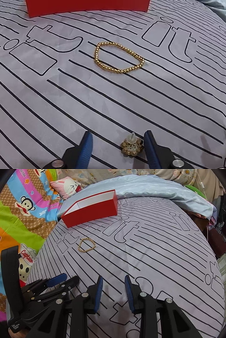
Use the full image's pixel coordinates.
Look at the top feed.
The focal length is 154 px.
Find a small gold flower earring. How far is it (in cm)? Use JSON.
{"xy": [131, 147], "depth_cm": 12.5}
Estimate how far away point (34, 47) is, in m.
0.177
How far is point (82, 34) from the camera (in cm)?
20.1
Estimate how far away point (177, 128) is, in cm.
14.2
